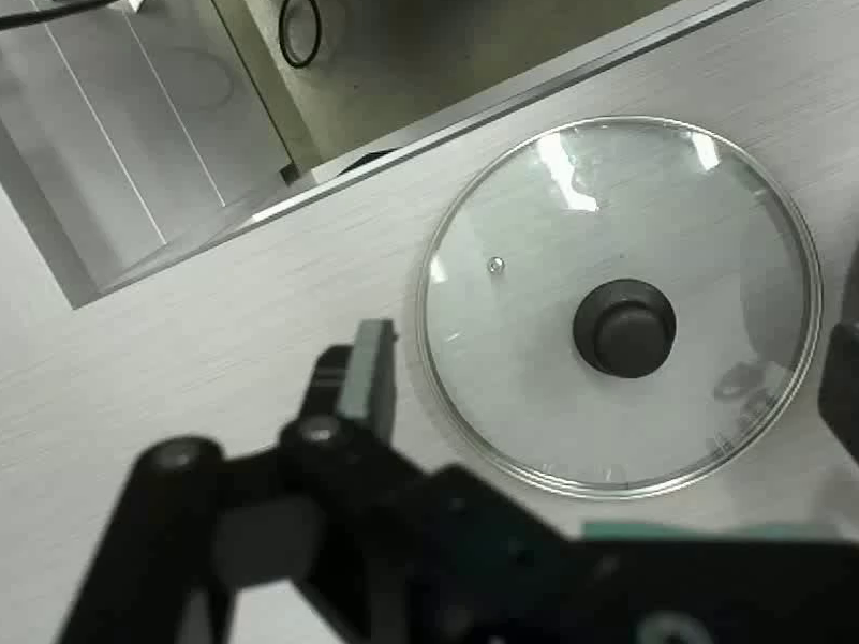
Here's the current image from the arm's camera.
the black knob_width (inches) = 2.5
